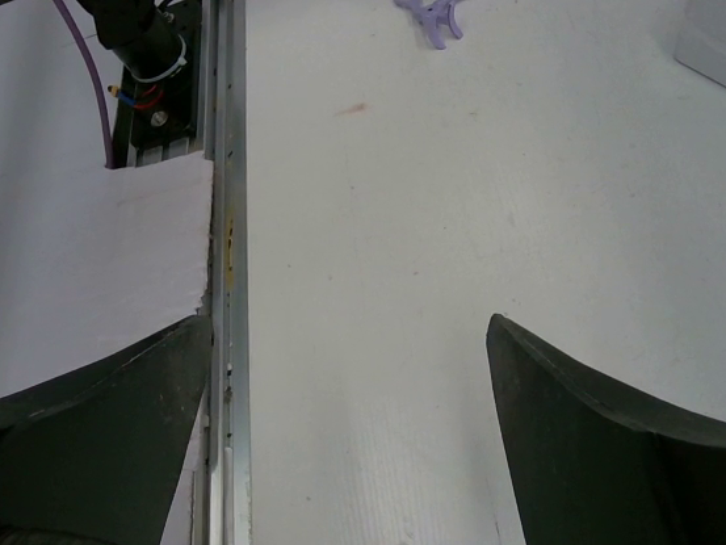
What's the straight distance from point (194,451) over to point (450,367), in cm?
~19.1 cm
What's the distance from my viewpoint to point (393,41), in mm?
~475 mm
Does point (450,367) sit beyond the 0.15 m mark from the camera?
yes
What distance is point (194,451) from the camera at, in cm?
~36.6 cm
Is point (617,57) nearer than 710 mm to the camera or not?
yes
